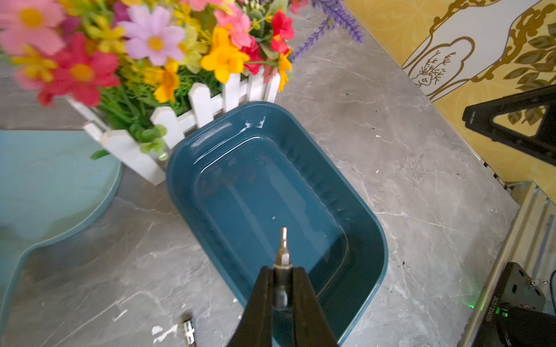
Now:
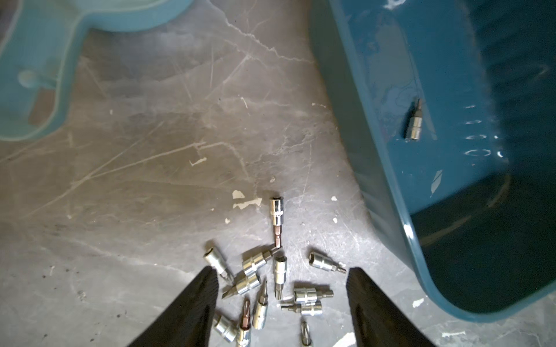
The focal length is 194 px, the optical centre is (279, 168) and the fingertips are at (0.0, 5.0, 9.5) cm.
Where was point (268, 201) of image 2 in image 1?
[182, 325]
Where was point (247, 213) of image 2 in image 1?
[167, 342]
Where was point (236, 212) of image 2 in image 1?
[157, 345]
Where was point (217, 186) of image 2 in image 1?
[138, 329]
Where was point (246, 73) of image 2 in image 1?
[153, 235]
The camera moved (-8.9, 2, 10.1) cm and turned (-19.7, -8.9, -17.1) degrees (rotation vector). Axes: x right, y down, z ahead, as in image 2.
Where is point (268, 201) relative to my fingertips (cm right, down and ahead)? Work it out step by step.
Match in image 1: (182, 325)
Lens distortion: small
Without the rotation = (182, 325) rotated by (19.7, 8.9, 17.1) degrees = (205, 208)
Disparity in x = 205 - 268 = -63 px
Pixels from centre = 205 - 279 = -74 px
Depth = (focal length * move right - pixels from centre * move ahead) / disparity = (194 * (-8.9) - (-74) * 10.1) / (-63) = (-1726.6 - (-747.4)) / (-63) = -979.2 / (-63) = 15.5 cm
Right of the camera: about -0.9 cm
Down from the camera: about 2.5 cm
From the fingertips = (right, down, depth) - fingertips = (-0.9, 2.5, 15.5) - (0.0, 5.0, 9.5) = (-0.9, -2.5, 6.0) cm
Between the fingers? no
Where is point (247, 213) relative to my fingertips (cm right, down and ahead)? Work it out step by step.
Match in image 1: (167, 342)
Lens distortion: small
Without the rotation = (167, 342) rotated by (19.7, 8.9, 17.1) degrees = (193, 215)
Disparity in x = 193 - 247 = -54 px
Pixels from centre = 193 - 279 = -86 px
Depth = (focal length * move right - pixels from centre * move ahead) / disparity = (194 * (-8.9) - (-86) * 10.1) / (-54) = (-1726.6 - (-868.6)) / (-54) = -858 / (-54) = 15.9 cm
Right of the camera: about -2.6 cm
Down from the camera: about 3.5 cm
From the fingertips = (right, down, depth) - fingertips = (-2.6, 3.5, 15.9) - (0.0, 5.0, 9.5) = (-2.6, -1.5, 6.4) cm
Between the fingers? no
